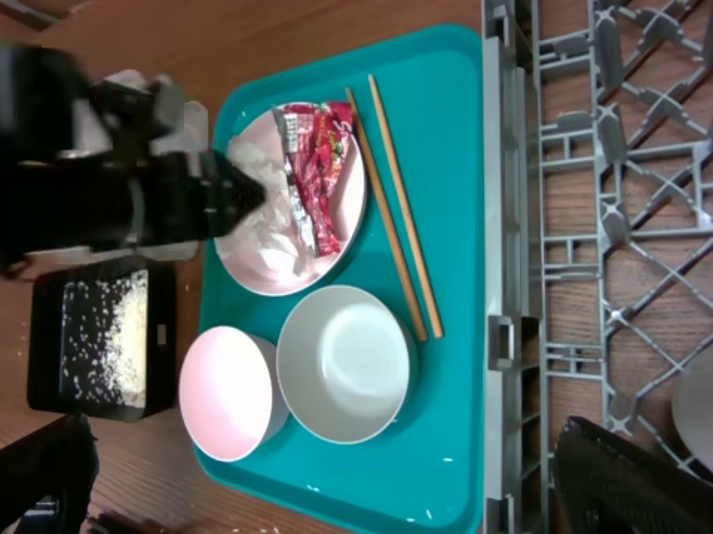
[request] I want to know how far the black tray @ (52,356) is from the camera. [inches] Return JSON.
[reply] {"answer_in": 26.1}
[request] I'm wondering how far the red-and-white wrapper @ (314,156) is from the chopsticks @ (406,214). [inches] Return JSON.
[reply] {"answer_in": 3.7}
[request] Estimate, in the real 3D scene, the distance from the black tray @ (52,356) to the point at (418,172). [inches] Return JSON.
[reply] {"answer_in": 23.2}
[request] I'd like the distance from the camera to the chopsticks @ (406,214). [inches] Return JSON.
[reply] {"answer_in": 15.8}
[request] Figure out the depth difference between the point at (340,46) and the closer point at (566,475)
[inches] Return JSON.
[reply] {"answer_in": 14.8}
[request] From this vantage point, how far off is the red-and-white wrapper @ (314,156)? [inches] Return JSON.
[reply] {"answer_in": 16.2}
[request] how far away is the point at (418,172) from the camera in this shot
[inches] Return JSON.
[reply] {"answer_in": 16.1}
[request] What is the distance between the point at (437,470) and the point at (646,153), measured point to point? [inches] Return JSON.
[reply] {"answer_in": 10.3}
